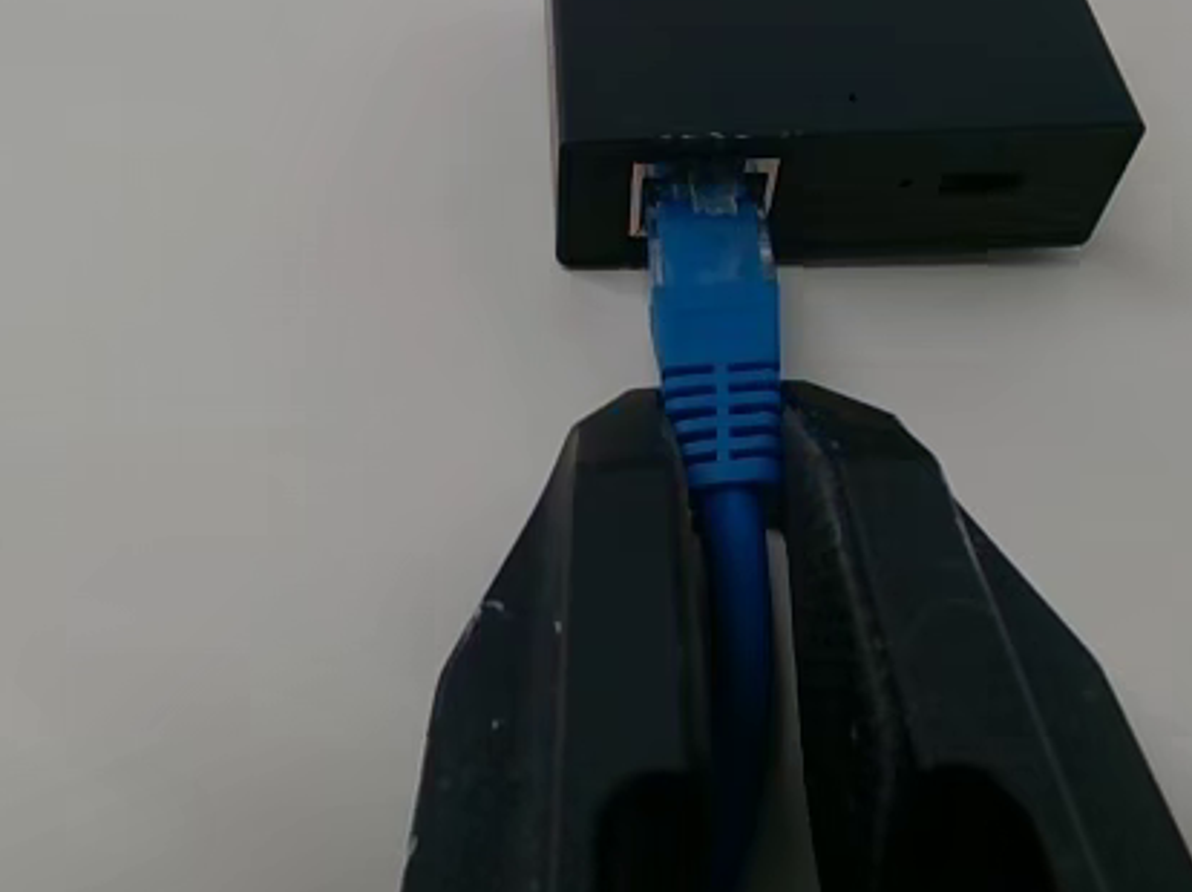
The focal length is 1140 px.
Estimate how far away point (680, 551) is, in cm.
7.0
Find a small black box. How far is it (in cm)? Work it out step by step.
Position in the image: (870, 27)
Opposite edges: (554, 65), (1107, 49)
Size in pixels = sqrt((1107 - 554)^2 + (65 - 49)^2) = 553 px
Real size ≈ 5.8 cm
Depth = focal length * real size / size in pixels = 1140 * 5.8 / 553 = 12.0 cm
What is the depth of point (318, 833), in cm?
9.0
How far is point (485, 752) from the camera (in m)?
0.06
